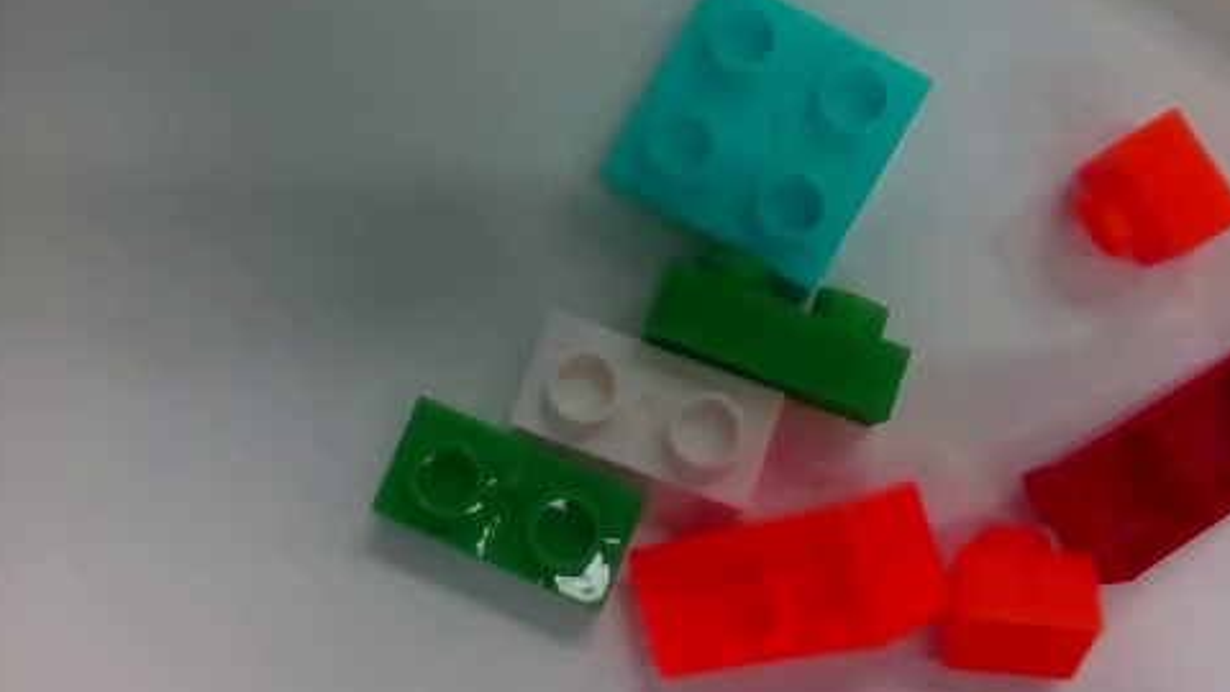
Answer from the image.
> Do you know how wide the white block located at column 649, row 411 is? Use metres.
0.015 metres
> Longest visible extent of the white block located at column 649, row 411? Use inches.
1.2 inches
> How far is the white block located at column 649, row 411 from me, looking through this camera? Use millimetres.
189 millimetres
